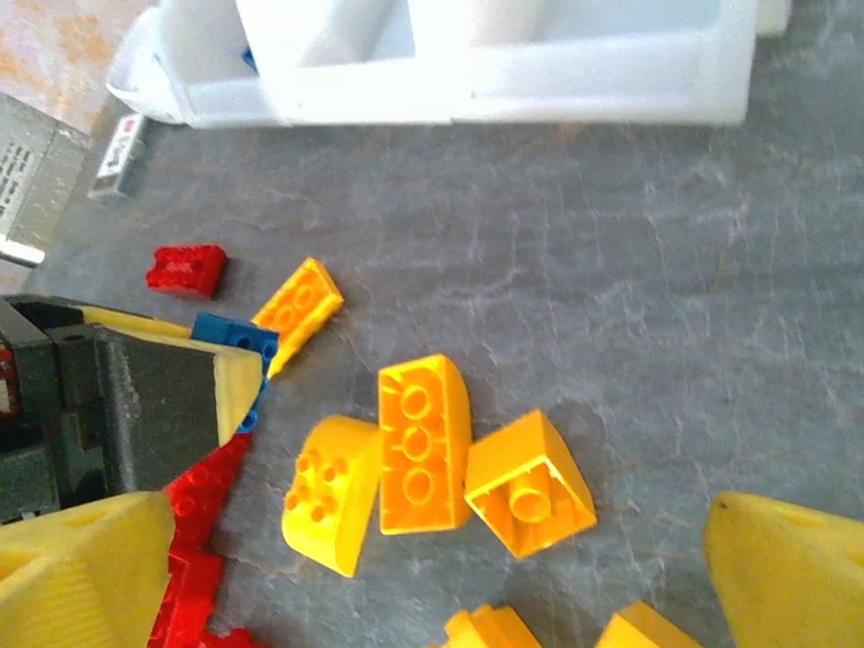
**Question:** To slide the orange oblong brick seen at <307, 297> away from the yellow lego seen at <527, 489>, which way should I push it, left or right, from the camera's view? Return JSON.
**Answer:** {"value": "left"}

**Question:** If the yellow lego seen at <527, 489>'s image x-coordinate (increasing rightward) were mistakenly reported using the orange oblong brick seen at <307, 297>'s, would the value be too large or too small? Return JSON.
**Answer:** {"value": "too small"}

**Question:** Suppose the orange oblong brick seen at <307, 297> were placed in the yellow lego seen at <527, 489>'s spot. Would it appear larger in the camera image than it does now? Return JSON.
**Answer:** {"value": "yes"}

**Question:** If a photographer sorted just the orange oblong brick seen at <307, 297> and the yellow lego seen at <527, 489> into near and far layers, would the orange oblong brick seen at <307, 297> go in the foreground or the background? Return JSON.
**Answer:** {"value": "the background"}

